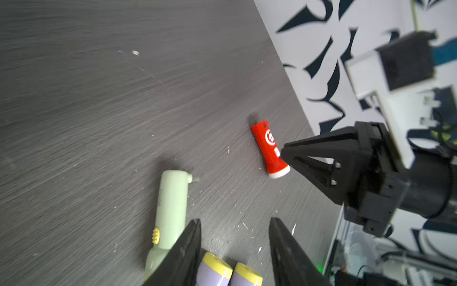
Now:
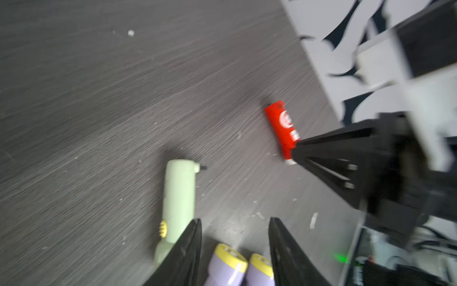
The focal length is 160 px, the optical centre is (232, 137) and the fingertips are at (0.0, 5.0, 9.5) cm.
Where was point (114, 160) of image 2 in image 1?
[111, 169]
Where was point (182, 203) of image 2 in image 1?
[175, 211]
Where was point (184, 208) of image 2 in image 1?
[177, 216]
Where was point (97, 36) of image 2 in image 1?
[105, 53]
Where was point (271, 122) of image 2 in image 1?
[257, 139]
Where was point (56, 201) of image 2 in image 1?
[52, 206]
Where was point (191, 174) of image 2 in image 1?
[184, 184]
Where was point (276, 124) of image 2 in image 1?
[261, 141]
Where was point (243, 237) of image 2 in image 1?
[229, 247]
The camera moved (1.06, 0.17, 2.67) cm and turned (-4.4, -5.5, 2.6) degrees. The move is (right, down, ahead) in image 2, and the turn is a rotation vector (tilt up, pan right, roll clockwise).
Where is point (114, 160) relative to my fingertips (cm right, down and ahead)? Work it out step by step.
In image 1: (111, 169)
Lens distortion: small
Without the rotation = (111, 169) rotated by (4.4, 5.5, -2.6) degrees = (136, 159)
Disparity in x = 136 - 114 = 22 px
Pixels from centre = 136 - 232 = -96 px
Depth = (focal length * move right - pixels from centre * move ahead) / disparity = (160 * 1.06 - (-96) * 2.67) / 22 = (169.6 - (-256.32)) / 22 = 425.92 / 22 = 19.4 cm
Right of the camera = (x - centre x) * depth / focal length = (114 - 232) * 19.4 / 160 = -14.3 cm
Down from the camera = (y - centre y) * depth / focal length = (160 - 137) * 19.4 / 160 = 2.8 cm
Offset = (right, down, depth) - fingertips = (-14.3, 2.8, 19.4) - (0.0, 5.0, 9.5) = (-14.3, -2.2, 9.9) cm
Between the fingers? no
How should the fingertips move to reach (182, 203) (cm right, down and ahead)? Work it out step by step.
In image 1: (175, 211)
Lens distortion: small
Without the rotation = (175, 211) rotated by (4.4, 5.5, -2.6) degrees = (196, 197)
Disparity in x = 196 - 182 = 14 px
Pixels from centre = 196 - 232 = -36 px
Depth = (focal length * move right - pixels from centre * move ahead) / disparity = (160 * 1.06 - (-36) * 2.67) / 14 = (169.6 - (-96.12)) / 14 = 265.72 / 14 = 19.0 cm
Right of the camera ~ -6.0 cm
Down from the camera ~ 7.4 cm
Offset = (right, down, depth) - fingertips = (-6.0, 7.4, 19.0) - (0.0, 5.0, 9.5) = (-6.0, 2.4, 9.5) cm
Between the fingers? no
